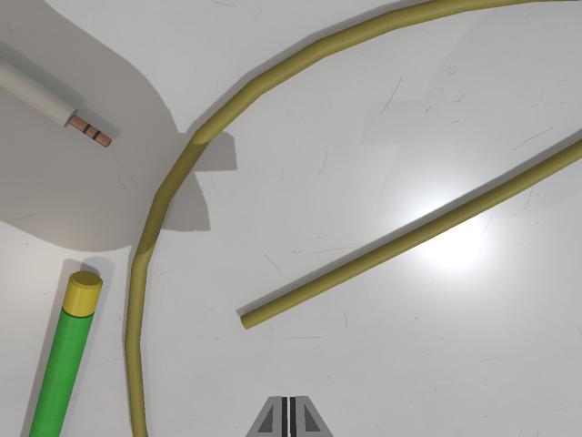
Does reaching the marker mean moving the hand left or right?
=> left
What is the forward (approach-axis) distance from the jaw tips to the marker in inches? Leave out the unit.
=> 1.9
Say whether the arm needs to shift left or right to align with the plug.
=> left
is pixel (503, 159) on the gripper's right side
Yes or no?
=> yes
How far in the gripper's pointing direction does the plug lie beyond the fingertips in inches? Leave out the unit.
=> 2.4
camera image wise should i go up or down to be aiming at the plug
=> up
